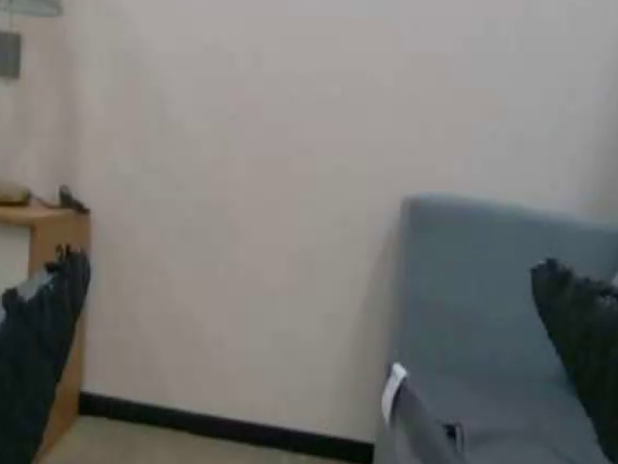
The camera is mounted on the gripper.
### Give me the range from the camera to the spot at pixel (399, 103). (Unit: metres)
1.42 metres

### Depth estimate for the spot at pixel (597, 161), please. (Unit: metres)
1.44 metres

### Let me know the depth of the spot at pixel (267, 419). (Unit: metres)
1.45 metres

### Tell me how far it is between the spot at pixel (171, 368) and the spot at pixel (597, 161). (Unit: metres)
1.21 metres

